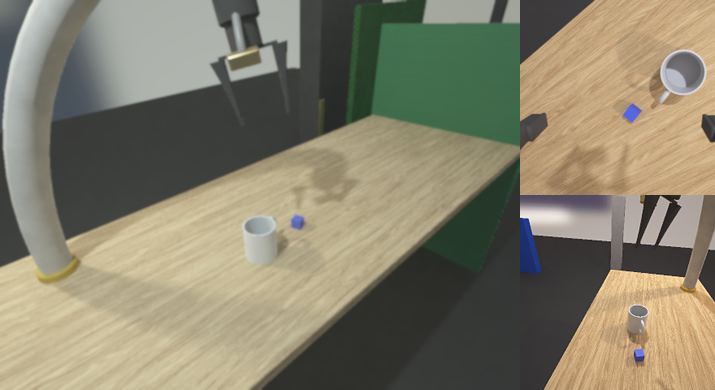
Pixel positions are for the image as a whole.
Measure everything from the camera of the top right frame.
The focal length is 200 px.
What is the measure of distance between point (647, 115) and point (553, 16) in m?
0.978

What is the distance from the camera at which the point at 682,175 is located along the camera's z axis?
44.4 centimetres

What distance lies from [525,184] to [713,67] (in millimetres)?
574

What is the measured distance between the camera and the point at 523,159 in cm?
57.8

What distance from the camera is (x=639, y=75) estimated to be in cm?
43.6

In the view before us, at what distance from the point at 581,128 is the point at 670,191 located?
26.0 cm

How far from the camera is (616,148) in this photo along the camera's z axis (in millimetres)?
485

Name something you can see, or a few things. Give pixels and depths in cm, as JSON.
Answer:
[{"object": "cube", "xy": [632, 112], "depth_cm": 42.8}, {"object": "mug", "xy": [682, 73], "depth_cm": 40.2}]

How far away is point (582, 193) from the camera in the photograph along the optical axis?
53.9 centimetres

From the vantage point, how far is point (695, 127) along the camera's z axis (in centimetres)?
41.6

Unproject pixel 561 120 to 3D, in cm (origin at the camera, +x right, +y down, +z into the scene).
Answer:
(-13.7, 5.7, 52.0)

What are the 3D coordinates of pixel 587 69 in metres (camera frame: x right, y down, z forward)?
(-0.067, -0.064, 0.473)

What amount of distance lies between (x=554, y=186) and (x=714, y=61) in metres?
0.511

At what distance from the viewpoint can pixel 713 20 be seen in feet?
1.211

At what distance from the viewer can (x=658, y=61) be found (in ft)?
1.372
